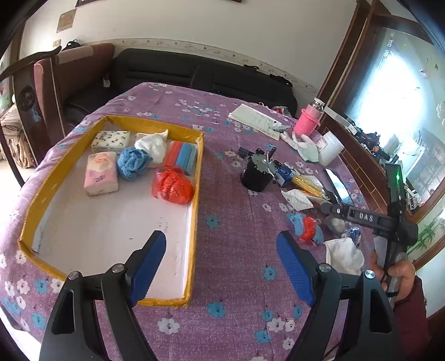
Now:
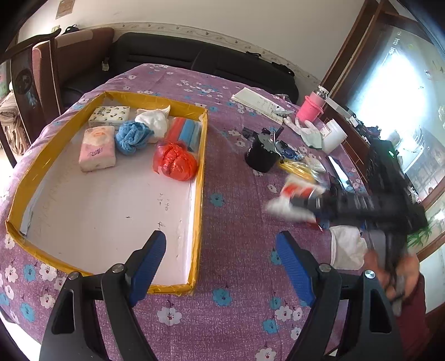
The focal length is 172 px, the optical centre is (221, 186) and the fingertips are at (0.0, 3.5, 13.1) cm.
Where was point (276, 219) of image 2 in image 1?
[269, 237]
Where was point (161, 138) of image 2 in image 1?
[160, 164]
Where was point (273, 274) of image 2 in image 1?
[265, 289]
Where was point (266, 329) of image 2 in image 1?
[258, 339]
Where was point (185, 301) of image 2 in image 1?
[183, 313]
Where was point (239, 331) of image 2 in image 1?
[232, 341]
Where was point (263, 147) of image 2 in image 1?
[256, 168]
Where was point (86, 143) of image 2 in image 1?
[90, 169]
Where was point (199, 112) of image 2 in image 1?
[196, 135]
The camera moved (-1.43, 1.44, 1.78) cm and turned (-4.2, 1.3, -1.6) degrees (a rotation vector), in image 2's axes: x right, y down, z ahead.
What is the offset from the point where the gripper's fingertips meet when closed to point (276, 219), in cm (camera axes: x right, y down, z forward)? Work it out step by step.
In image 1: (269, 237)
Lens distortion: small
With the camera's turn undone = (269, 237) rotated by (4.2, -1.3, 1.6) degrees = (263, 225)
Shift in x = 263 − 276 = -13 px
Pixels from centre = 263 − 221 = 42 px
Depth = (focal length × move right − pixels from centre × move ahead) / shift = (172 × (-1.43) − 42 × 1.78) / (-13) = (-245.96 − 74.76) / (-13) = -320.72 / (-13) = 24.7 cm
Right of the camera ≈ 8.3 cm
Down from the camera ≈ 4.9 cm
Offset = (right, down, depth) − fingertips = (8.3, 4.9, 24.7) − (0.0, 3.5, 13.1) = (8.3, 1.4, 11.6) cm
Is that point where the fingertips would close? no
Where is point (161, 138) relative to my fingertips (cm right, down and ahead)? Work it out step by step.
In image 1: (160, 164)
Lens distortion: too large to triangulate
Estimated depth ≈ 25.6 cm
Right of the camera ≈ -9.6 cm
Down from the camera ≈ -7.7 cm
Offset = (right, down, depth) − fingertips = (-9.6, -7.7, 25.6) − (0.0, 3.5, 13.1) = (-9.6, -11.2, 12.5) cm
Is that point where the fingertips would close? no
